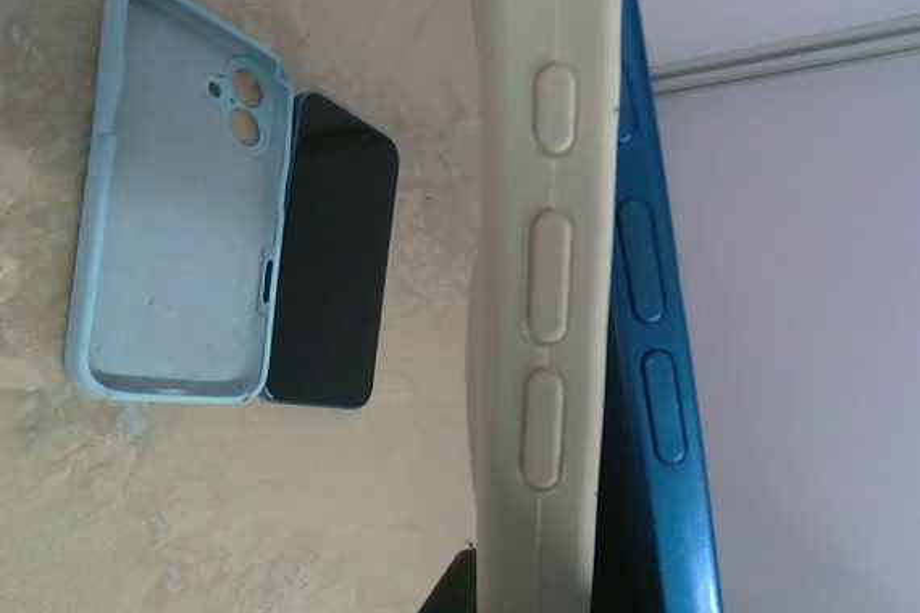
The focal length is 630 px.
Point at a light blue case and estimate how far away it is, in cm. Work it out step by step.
Position in the image: (173, 291)
Opposite edges: (161, 401), (205, 11)
Apparent size = √((205 - 161)² + (401 - 11)²) = 392 px
True size ≈ 15.1 cm
Distance from the camera = focal length · true size / apparent size = 630 · 15.1 / 392 = 24.3 cm
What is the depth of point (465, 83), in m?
0.422
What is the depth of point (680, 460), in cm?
6.9
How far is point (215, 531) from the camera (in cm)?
26.2
